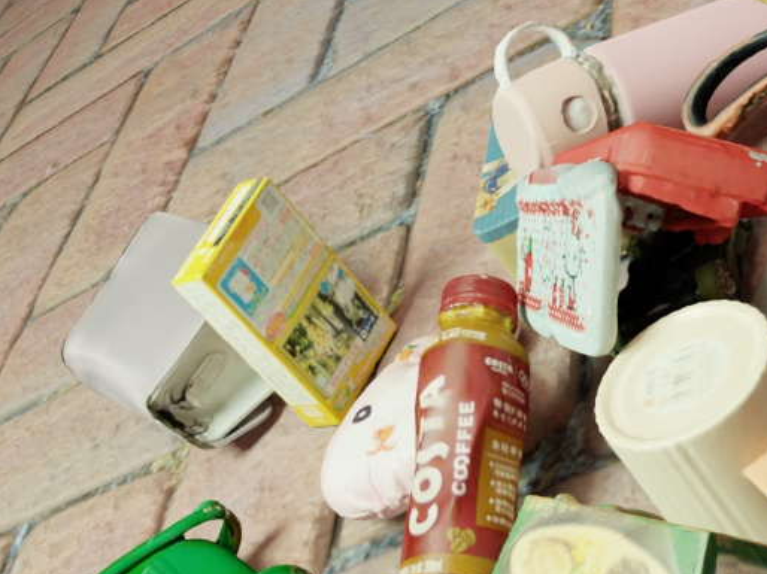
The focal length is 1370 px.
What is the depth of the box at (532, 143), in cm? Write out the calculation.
Edges: (543, 24), (511, 278)
Real size ~ 16.1 cm
Size in pixels = sqrt((543 - 511)**2 + (278 - 24)**2) = 256 px
Depth = focal length * real size / size in pixels = 1370 * 16.1 / 256 = 86.2 cm
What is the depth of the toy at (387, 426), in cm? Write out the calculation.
Edges: (408, 341), (367, 520)
Real size ~ 10.4 cm
Size in pixels = sqrt((408 - 367)**2 + (520 - 341)**2) = 184 px
Depth = focal length * real size / size in pixels = 1370 * 10.4 / 184 = 77.4 cm
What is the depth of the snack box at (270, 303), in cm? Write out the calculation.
Edges: (210, 222), (367, 382)
Real size ~ 14.0 cm
Size in pixels = sqrt((367 - 210)**2 + (382 - 222)**2) = 224 px
Depth = focal length * real size / size in pixels = 1370 * 14.0 / 224 = 85.6 cm
